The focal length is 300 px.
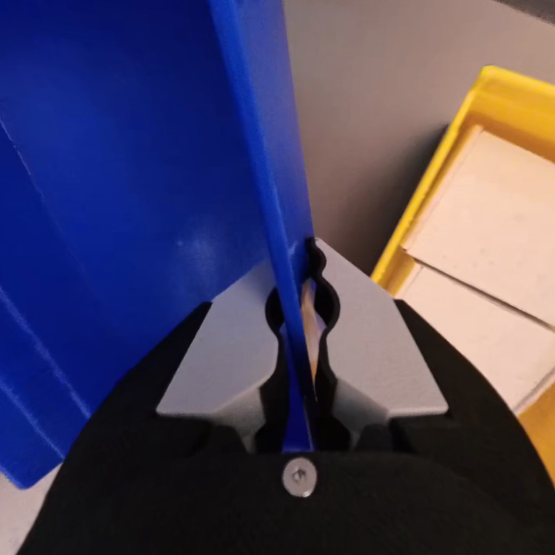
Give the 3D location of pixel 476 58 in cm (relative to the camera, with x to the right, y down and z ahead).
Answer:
(16.5, -18.2, 22.7)

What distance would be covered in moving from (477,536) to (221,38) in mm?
96

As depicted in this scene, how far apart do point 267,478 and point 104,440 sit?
3.5 centimetres

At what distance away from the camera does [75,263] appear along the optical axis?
23.3 centimetres

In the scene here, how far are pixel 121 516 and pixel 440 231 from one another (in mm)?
251

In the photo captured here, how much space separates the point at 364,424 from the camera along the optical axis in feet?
0.22

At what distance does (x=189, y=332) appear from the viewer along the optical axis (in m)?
0.09

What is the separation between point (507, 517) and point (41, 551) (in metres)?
0.07

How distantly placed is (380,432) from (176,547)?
38 millimetres

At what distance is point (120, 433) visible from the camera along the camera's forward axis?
2.53 inches

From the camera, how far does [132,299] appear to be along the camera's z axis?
238 millimetres

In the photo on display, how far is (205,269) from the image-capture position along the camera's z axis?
0.21 metres

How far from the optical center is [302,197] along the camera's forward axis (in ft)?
0.40

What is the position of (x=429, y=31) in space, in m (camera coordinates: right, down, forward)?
(0.127, -0.205, 0.231)

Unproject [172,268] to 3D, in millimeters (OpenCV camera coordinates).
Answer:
(-71, -7, 214)

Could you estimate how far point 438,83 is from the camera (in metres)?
0.24

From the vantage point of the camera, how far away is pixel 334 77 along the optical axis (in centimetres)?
26.3
